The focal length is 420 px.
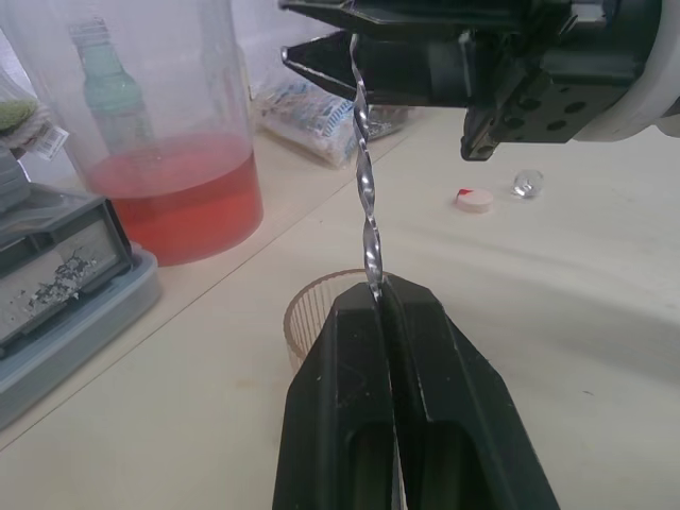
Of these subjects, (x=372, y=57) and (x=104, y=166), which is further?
(x=104, y=166)

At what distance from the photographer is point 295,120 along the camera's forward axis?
57.9cm

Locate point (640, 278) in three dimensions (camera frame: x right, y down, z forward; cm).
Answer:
(23.3, 1.8, 32.1)

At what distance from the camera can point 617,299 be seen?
0.305 m

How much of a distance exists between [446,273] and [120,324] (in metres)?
0.260

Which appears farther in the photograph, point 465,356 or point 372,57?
point 372,57

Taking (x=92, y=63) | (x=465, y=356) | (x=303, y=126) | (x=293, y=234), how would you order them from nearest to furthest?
(x=465, y=356) → (x=92, y=63) → (x=293, y=234) → (x=303, y=126)

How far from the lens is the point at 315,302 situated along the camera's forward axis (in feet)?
0.694

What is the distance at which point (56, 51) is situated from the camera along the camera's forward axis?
0.936 feet

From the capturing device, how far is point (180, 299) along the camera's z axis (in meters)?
0.356

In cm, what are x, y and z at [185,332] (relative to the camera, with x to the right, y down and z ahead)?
(-11.9, 5.9, 32.4)

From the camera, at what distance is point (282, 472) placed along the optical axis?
0.186ft

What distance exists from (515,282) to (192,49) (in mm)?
311

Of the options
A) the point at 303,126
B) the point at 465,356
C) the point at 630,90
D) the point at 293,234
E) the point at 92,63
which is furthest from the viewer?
the point at 303,126

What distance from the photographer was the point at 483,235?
390 millimetres

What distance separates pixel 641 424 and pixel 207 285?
0.322m

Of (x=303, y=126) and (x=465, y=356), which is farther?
(x=303, y=126)

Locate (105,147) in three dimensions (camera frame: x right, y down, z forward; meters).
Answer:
(-0.183, -0.085, 0.326)

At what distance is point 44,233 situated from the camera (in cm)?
28.0

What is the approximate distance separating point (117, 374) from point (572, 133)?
30.9 centimetres

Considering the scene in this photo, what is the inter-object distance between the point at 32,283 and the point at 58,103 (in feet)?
0.443

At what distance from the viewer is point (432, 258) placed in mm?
369

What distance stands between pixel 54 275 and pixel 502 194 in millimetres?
413
